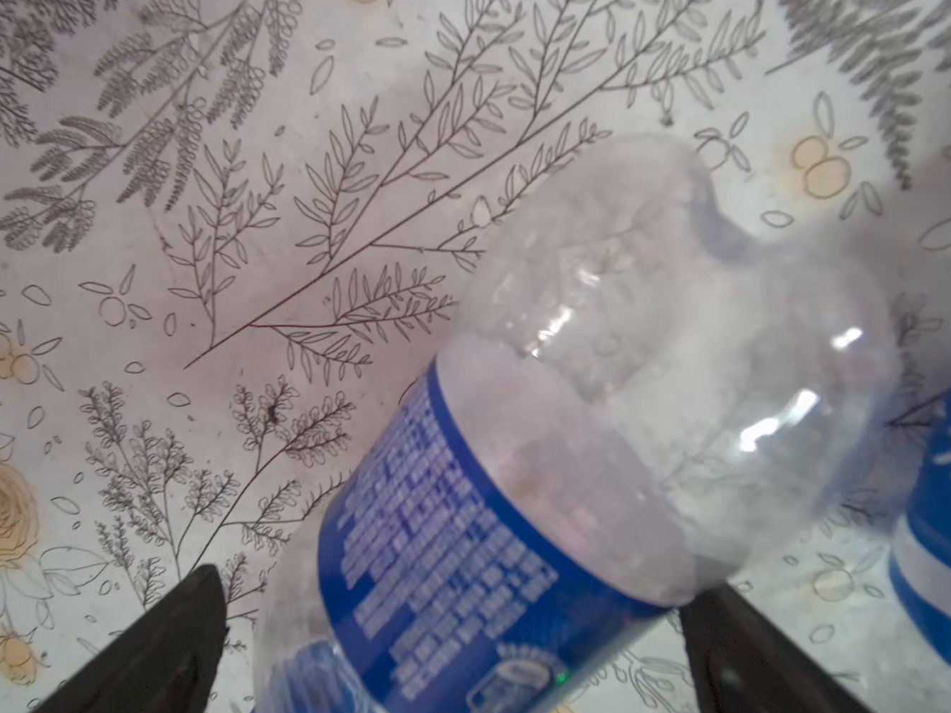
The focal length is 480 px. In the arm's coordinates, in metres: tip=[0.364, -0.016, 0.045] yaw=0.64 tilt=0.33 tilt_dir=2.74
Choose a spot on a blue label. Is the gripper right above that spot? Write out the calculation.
Blue label: pixel (469, 618)
Spot straight below the gripper: (452, 595)
Offset right in the picture ≈ 0.006 m
Offset up in the picture ≈ 0.016 m (measured parallel to the ground, though from here the point appears below the landing spot)
Picture right, in the arm's axes = (cos(yaw), sin(yaw)) = (cos(0.64), sin(0.64)) = (0.802, 0.597)
Picture up, in the arm's axes = (-sin(yaw), cos(yaw)) = (-0.597, 0.802)
Move = offset right × picture right + offset up × picture up = 0.006 × (0.802, 0.597) + 0.016 × (-0.597, 0.802) = (-0.005, 0.016) m
Target = tip + move = (0.364, -0.016) + (-0.005, 0.016) = (0.359, 0.000) m
Length of the move = √((-0.005)² + 0.016²) = 0.017 m
Lined up (within 0.02 m)? 0.017 < 0.02, so yes
